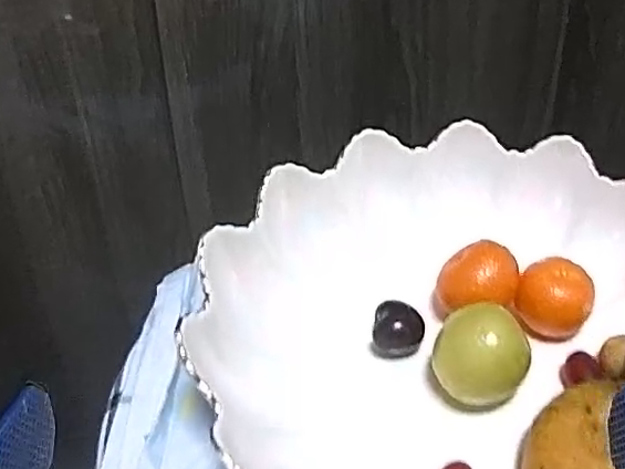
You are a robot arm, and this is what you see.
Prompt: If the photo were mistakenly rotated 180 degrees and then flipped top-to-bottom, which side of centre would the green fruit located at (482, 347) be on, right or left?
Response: Left

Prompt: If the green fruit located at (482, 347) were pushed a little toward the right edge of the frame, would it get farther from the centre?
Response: Yes

